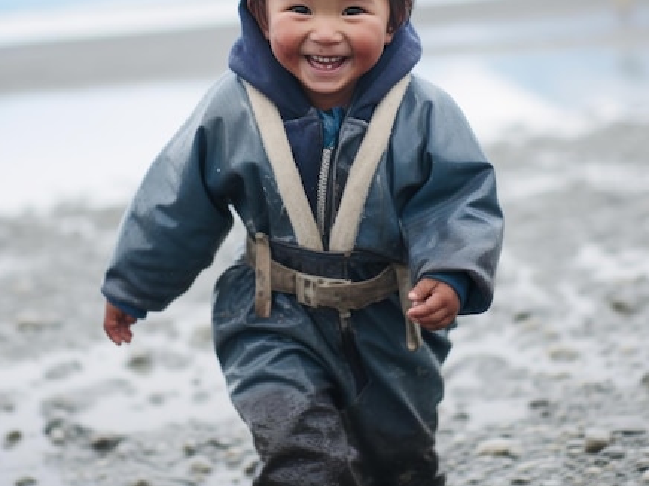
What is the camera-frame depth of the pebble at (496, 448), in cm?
355.2
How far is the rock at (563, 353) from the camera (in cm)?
437.9
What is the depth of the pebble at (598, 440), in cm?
342.4
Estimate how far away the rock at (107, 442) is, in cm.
388.1
